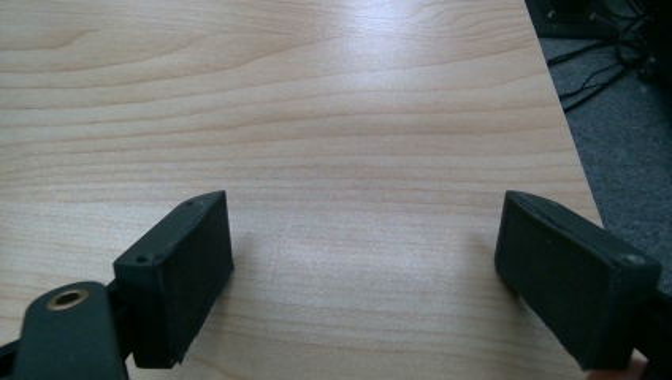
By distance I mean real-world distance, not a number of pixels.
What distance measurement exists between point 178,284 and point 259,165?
61 mm

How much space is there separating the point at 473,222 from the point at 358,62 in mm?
80

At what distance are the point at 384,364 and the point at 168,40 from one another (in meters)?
0.153

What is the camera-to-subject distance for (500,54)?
0.477ft

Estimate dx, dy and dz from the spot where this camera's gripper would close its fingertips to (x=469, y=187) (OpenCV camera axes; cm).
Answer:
(3.6, -0.7, 0.3)

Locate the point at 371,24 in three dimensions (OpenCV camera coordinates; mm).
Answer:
(16, -75, 155)

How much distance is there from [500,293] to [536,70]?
96 mm

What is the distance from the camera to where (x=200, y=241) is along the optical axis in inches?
2.88

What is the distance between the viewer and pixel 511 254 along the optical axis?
8.3 centimetres

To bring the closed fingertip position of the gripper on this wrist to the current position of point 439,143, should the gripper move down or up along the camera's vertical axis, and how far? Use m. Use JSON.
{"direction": "up", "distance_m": 0.023}

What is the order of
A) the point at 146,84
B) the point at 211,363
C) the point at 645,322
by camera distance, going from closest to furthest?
the point at 645,322 → the point at 211,363 → the point at 146,84

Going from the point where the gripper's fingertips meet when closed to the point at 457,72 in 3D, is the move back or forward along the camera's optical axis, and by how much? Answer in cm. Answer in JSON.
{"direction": "forward", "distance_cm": 2.8}

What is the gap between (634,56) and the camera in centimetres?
112.9

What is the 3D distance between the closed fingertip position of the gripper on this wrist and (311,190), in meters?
0.018

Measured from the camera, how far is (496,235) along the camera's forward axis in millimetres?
107

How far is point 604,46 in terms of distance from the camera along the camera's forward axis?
1.152 metres

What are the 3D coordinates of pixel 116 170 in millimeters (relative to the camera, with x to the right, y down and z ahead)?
(-76, -7, 119)

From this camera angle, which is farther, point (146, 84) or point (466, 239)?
point (146, 84)

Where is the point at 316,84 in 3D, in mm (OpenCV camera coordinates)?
(-8, -42, 137)

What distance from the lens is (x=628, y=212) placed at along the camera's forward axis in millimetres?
860

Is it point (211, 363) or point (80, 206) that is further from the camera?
point (80, 206)

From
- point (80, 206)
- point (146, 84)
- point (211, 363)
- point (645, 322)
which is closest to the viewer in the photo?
point (645, 322)

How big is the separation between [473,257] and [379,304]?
0.106ft

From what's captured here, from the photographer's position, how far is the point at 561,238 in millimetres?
67

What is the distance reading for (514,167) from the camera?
0.390ft

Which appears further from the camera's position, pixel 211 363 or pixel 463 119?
pixel 463 119

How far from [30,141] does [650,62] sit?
1559mm
